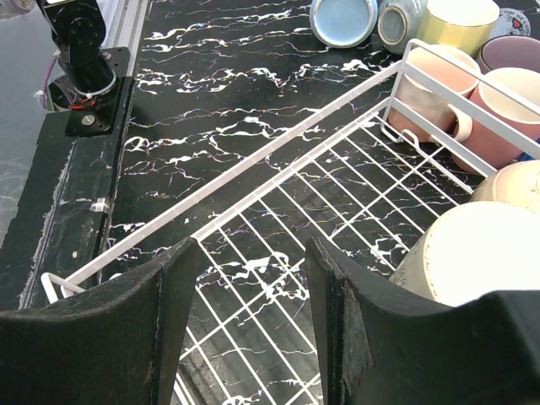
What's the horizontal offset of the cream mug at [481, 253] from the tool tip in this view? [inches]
right: 5.4 inches

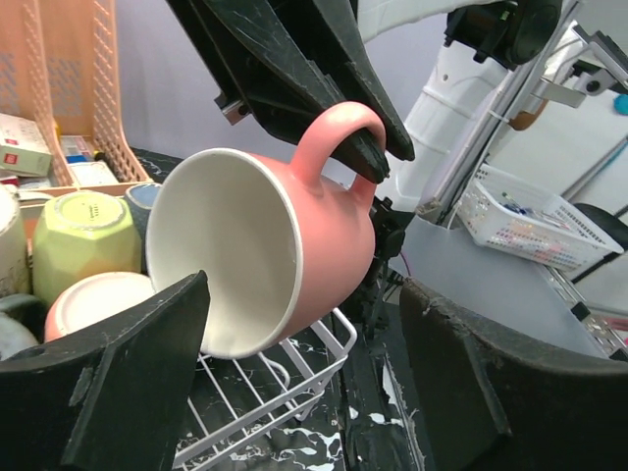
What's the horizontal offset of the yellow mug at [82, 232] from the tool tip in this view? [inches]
left: 6.3 inches

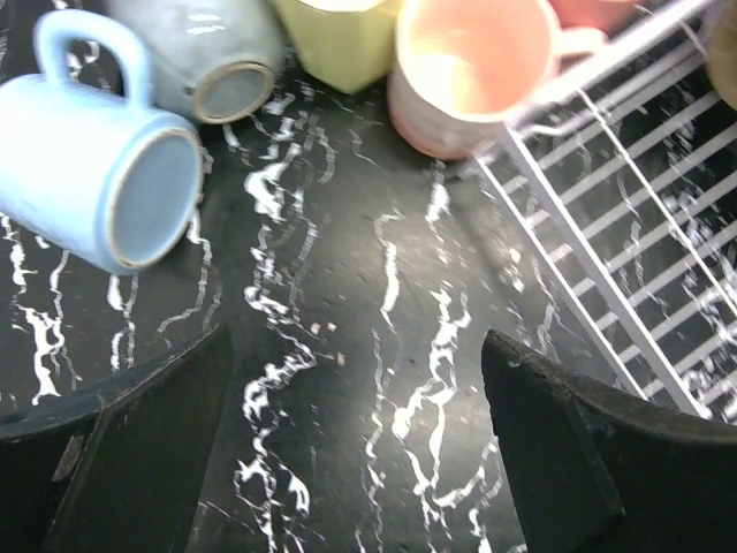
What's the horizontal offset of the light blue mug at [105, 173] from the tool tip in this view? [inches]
left: 5.1 inches

